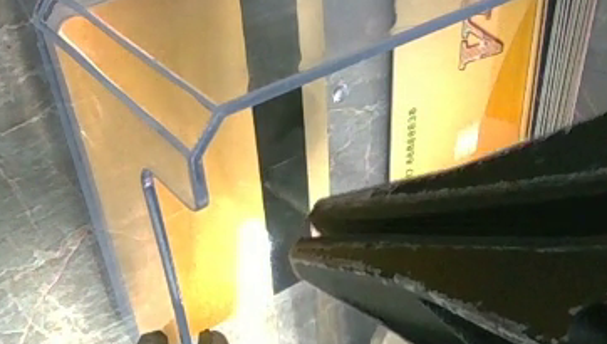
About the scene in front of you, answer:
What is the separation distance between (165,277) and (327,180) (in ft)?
0.16

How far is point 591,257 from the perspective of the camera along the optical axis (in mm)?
97

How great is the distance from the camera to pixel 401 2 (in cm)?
18.3

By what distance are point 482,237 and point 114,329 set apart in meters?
0.10

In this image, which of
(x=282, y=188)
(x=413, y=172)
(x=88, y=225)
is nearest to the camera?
(x=88, y=225)

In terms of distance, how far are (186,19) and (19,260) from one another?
0.06 m

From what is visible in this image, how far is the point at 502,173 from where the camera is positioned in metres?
0.12

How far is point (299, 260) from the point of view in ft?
0.51

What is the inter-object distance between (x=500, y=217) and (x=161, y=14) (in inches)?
2.97

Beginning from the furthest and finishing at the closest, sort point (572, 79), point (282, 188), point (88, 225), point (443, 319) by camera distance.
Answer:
point (572, 79), point (282, 188), point (88, 225), point (443, 319)

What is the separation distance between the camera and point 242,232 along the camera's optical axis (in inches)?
7.21

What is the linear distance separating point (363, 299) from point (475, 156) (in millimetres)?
94

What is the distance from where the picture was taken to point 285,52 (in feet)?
0.55

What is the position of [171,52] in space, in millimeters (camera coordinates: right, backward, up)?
(-27, -150, 24)

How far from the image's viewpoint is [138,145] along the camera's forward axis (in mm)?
155

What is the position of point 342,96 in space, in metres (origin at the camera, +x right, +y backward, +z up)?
(0.009, -0.190, 0.018)

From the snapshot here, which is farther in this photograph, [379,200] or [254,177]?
[254,177]

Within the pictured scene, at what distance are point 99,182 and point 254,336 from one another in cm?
7.4

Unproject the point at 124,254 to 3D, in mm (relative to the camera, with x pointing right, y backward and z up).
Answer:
(-43, -169, -19)

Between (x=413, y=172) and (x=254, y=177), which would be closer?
(x=254, y=177)

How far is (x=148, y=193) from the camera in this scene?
16.3cm

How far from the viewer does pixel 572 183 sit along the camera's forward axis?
0.11 m
